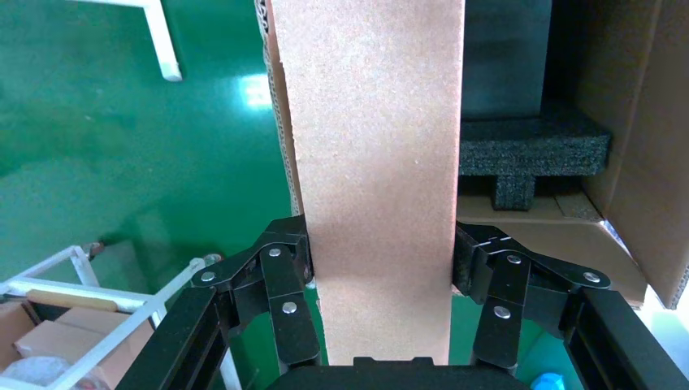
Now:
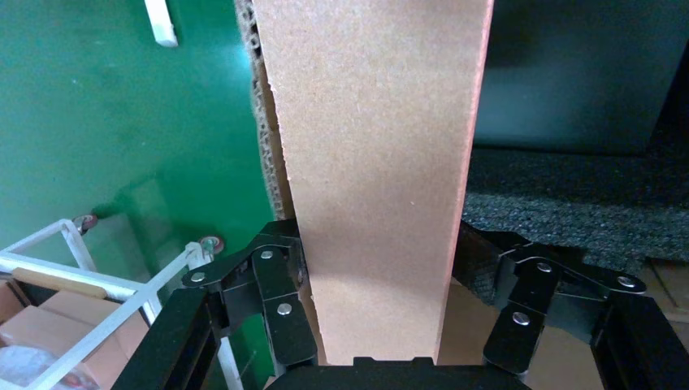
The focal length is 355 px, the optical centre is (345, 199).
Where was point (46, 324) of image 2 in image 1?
[62, 334]
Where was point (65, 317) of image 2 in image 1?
[79, 329]
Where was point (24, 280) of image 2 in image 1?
[38, 301]
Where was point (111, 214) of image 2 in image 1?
[117, 240]
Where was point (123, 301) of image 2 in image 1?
[132, 311]
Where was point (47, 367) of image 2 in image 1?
[63, 372]
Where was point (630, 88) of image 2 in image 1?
[518, 68]
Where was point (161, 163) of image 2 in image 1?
[166, 188]
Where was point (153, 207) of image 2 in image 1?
[158, 231]
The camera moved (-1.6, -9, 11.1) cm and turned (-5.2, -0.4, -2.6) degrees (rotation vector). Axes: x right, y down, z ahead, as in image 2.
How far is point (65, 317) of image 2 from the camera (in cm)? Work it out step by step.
Match in image 1: (79, 329)
Lens distortion: small
Corrected for the turn = (79, 329) rotated by (5.2, 0.4, 2.6) degrees = (85, 281)
Disparity in y = 281 - 317 = -36 px
Pixels from centre = 281 - 199 = 82 px
Depth = (focal length * move down - pixels from centre * move ahead) / disparity = (355 * (-9) - 82 * 11.1) / (-36) = (-3195 - 910.2) / (-36) = -4105.2 / (-36) = 114.0 cm
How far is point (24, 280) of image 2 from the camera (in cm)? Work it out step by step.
Match in image 1: (38, 301)
Lens distortion: small
Corrected for the turn = (38, 301) rotated by (5.2, 0.4, 2.6) degrees = (45, 253)
Disparity in y = 253 - 280 = -27 px
Pixels from centre = 253 - 199 = 54 px
Depth = (focal length * move down - pixels from centre * move ahead) / disparity = (355 * (-9) - 54 * 11.1) / (-27) = (-3195 - 599.4) / (-27) = -3794.4 / (-27) = 140.5 cm
